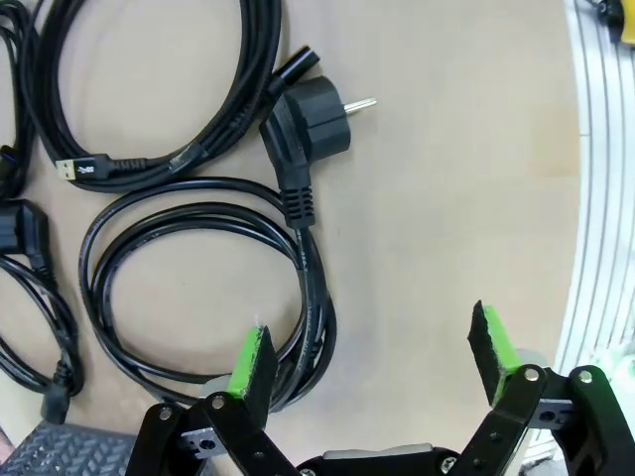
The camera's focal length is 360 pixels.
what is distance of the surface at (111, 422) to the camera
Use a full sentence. The z-distance from the camera to the surface at (111, 422) is 249 millimeters.
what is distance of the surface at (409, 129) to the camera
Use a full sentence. The z-distance from the camera to the surface at (409, 129) is 179 millimeters.
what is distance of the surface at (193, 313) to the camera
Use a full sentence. The z-distance from the camera to the surface at (193, 313) is 212 millimeters.
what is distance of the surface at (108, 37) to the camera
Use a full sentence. The z-distance from the camera to the surface at (108, 37) is 162 millimeters.
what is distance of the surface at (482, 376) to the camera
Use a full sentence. The z-distance from the camera to the surface at (482, 376) is 116 millimeters.
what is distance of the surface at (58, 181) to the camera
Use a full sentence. The z-distance from the camera to the surface at (58, 181) is 188 millimeters.
